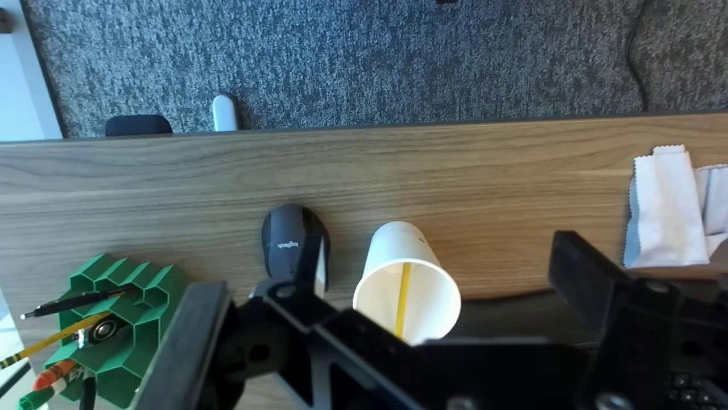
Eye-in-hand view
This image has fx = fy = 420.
[INFO] camera range to the surface at <394, 151> (inches): 16.5
[INFO] estimated depth of the surface at <428, 152> (inches): 16.5
[INFO] true distance the surface at <293, 234> to the surface at <499, 231> (inches): 8.4
[INFO] the surface at <370, 31> z-depth (inches): 42.7
[INFO] the surface at <499, 231> depth estimate (inches): 17.3
[INFO] deeper object, the surface at <371, 35> vs the surface at <293, 234>: surface at <371, 35>
